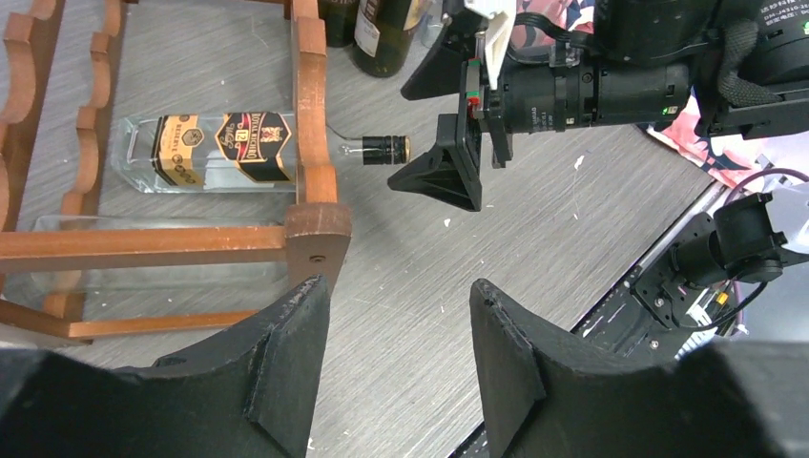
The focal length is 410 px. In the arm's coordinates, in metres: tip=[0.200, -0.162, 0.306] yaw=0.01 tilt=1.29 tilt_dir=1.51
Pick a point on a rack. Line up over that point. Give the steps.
Rack: pixel (304, 243)
Spot straight below the gripper: (334, 364)
Offset right in the picture ~ -0.035 m
Offset up in the picture ~ 0.025 m
Picture right, in the arm's axes = (cos(yaw), sin(yaw)) = (cos(0.01), sin(0.01)) = (1.000, 0.010)
Picture up, in the arm's axes = (-sin(yaw), cos(yaw)) = (-0.010, 1.000)
Move = offset right * picture right + offset up * picture up = -0.035 * (1.000, 0.010) + 0.025 * (-0.010, 1.000) = (-0.035, 0.025) m
Target = tip + move = (0.200, -0.162) + (-0.035, 0.025) = (0.165, -0.137) m
Length of the move = sqrt((-0.035)**2 + 0.025**2) = 0.043 m
Lined up already (within 0.02 m)? 0.043 >= 0.02, so no
